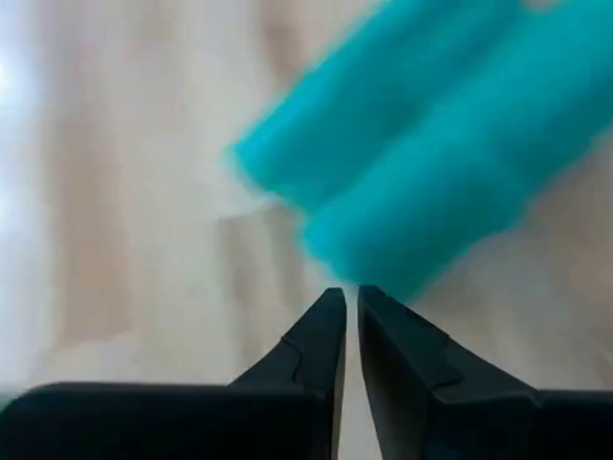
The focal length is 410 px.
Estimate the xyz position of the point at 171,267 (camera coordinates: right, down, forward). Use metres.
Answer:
(-0.053, 0.015, 0.163)

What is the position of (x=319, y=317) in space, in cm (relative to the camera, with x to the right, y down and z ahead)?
(0.3, 1.8, 8.3)

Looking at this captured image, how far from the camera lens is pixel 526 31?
11.8 cm

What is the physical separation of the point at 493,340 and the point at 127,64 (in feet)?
0.606

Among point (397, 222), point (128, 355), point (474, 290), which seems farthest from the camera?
point (128, 355)

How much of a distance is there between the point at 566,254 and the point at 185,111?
0.151 metres

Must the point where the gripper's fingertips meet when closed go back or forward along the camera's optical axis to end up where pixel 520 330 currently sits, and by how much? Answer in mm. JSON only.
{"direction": "forward", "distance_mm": 22}

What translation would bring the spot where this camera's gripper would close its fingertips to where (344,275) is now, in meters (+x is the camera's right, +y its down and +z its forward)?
(0.000, -0.007, 0.006)

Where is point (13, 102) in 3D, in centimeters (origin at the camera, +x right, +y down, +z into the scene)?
(-14.0, -6.1, 19.6)

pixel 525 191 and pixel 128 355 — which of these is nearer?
pixel 525 191

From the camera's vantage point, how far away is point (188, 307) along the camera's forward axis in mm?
159

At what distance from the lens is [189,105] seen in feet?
0.566

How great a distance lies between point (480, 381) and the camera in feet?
0.193

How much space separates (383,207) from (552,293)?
6.6 cm

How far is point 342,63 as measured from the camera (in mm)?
128

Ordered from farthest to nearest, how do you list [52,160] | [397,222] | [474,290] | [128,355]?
[52,160], [128,355], [474,290], [397,222]

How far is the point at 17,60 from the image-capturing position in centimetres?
19.9

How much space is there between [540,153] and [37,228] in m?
0.197

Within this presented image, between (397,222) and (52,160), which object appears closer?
(397,222)

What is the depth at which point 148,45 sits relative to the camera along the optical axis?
7.17 inches

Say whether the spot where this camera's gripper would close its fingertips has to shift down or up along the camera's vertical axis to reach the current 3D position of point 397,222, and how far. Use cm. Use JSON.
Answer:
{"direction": "up", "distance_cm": 2.2}

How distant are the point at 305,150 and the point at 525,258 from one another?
0.262 feet

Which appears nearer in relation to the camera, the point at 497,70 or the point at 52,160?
the point at 497,70

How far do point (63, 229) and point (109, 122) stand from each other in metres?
0.051

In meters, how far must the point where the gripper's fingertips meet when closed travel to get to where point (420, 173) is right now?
0.042

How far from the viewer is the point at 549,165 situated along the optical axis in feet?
0.380

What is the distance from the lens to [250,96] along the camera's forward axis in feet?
0.546
